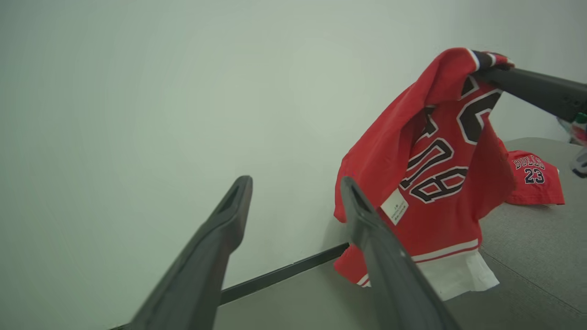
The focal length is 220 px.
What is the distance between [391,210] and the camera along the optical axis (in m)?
0.224

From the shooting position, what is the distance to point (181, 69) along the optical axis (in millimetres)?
375

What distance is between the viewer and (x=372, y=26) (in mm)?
490

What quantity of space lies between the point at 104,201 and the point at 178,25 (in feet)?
1.130

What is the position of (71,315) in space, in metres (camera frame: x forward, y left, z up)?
(0.461, 0.506, -0.317)

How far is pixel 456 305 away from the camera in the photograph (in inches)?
15.66

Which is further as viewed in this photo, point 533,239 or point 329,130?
point 329,130

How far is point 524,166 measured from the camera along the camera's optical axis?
0.434 metres

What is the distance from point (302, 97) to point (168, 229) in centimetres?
41.8

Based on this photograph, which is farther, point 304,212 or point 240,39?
point 304,212

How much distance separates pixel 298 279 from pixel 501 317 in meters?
0.491

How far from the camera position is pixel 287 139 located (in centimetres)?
52.4

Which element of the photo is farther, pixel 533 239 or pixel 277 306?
pixel 277 306

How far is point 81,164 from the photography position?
1.201 feet

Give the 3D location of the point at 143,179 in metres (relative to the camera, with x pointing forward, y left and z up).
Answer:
(0.421, 0.293, -0.009)

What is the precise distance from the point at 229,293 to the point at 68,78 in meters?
0.595

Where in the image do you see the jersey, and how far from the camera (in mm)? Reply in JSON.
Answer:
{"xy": [436, 165], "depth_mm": 198}

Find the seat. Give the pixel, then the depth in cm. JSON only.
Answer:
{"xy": [527, 256], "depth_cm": 34.4}

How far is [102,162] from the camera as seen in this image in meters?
0.379
